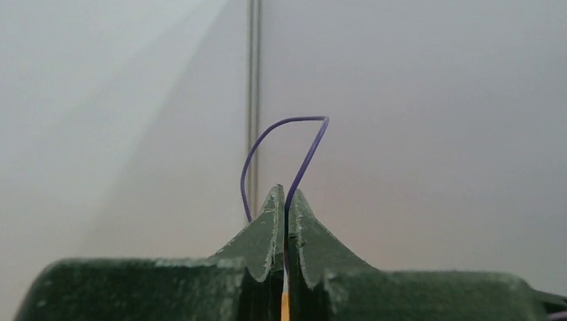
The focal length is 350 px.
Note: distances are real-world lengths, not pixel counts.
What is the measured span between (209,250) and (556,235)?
0.85 m

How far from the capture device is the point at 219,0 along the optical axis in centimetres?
82.3

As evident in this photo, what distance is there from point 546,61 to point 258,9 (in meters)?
0.67

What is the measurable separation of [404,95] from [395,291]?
2.771 feet

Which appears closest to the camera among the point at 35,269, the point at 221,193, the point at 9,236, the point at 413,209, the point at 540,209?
the point at 9,236

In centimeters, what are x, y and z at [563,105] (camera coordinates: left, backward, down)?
(-55.5, -67.3, -10.9)

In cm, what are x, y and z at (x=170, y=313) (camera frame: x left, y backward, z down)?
(1.0, -3.2, 1.4)

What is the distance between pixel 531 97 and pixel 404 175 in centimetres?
31.6

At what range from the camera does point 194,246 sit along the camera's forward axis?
928mm

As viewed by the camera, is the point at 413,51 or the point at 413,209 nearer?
the point at 413,51

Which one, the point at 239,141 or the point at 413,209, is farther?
the point at 239,141

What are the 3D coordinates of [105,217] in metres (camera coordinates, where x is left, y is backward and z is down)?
(0.341, -0.673, 0.110)

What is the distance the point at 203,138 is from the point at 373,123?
427 millimetres

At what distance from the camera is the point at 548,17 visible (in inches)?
25.45

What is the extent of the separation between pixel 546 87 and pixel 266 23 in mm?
661

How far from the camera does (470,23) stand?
709 mm

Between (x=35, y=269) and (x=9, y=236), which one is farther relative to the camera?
(x=35, y=269)

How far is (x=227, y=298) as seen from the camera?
3.3 cm

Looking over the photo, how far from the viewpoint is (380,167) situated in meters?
0.90

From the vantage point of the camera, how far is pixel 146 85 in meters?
0.69

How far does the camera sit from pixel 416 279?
0.113 ft

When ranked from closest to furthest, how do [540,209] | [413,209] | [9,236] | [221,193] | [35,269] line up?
1. [9,236]
2. [35,269]
3. [540,209]
4. [413,209]
5. [221,193]

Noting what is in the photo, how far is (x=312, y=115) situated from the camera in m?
0.94
